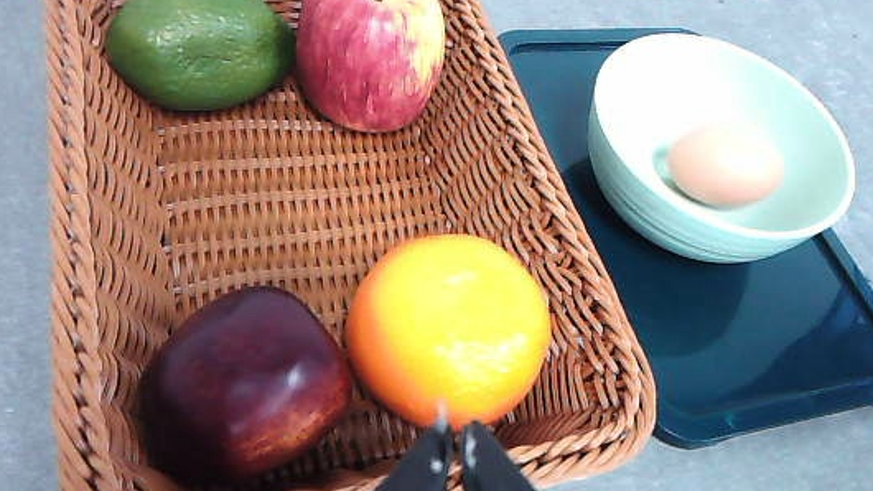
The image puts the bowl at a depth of 404mm.
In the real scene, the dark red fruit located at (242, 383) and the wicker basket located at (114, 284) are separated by 69mm, point to point.
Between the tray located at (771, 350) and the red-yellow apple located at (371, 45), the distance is 245mm.
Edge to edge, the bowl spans 138mm.
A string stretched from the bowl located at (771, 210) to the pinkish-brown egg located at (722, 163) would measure 39mm.
